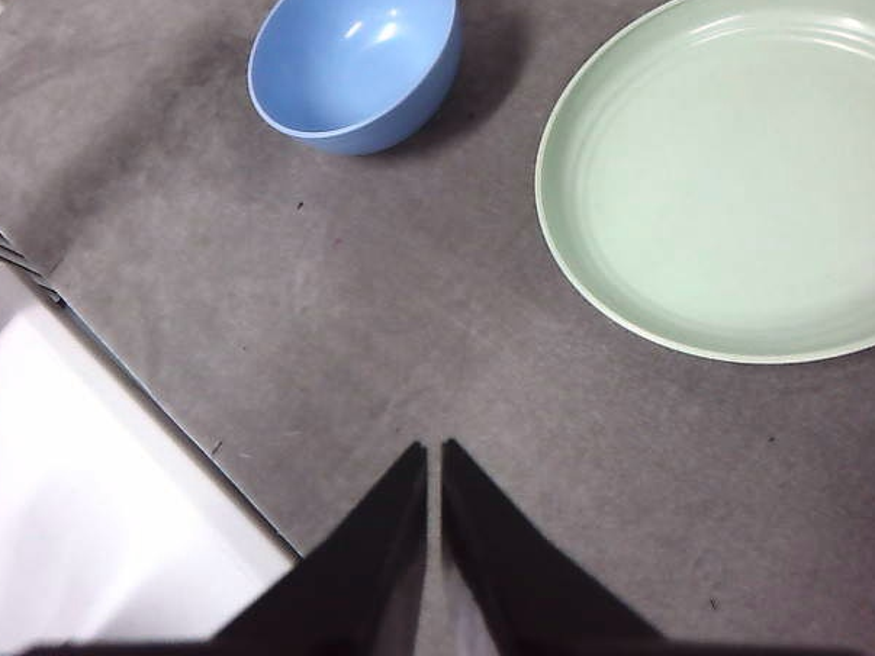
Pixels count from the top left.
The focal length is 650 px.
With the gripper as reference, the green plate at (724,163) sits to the right.
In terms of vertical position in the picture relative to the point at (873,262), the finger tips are further down.
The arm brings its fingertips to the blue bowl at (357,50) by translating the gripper 5.0 cm to the left, 7.3 cm up and 37.6 cm forward.
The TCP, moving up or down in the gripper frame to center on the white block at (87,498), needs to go 18.6 cm down.
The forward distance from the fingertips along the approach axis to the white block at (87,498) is 23.2 cm.
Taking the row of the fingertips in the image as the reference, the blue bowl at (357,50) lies above it.
